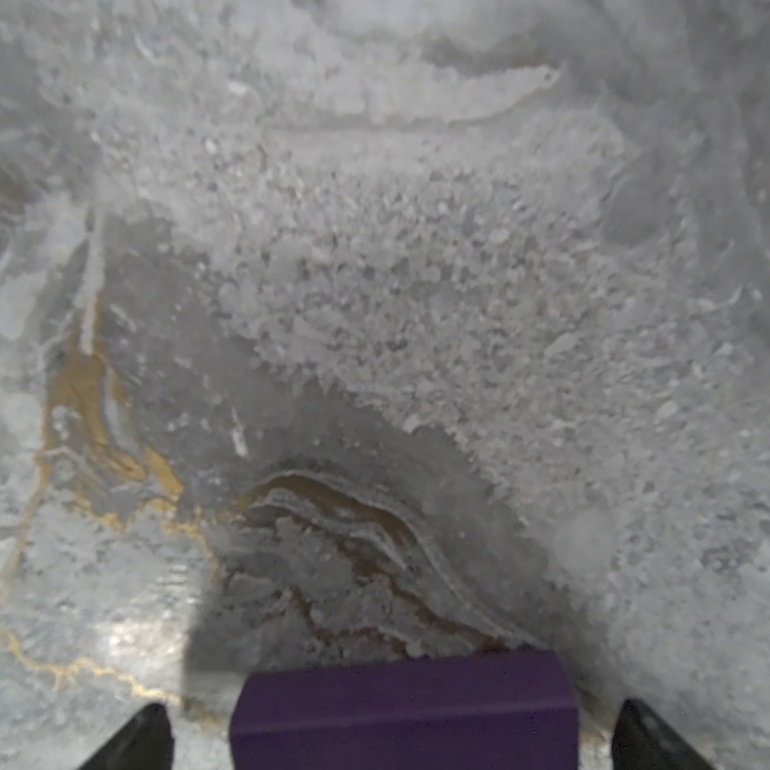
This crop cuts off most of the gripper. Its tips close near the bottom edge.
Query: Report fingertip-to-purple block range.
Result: around 0.6 cm
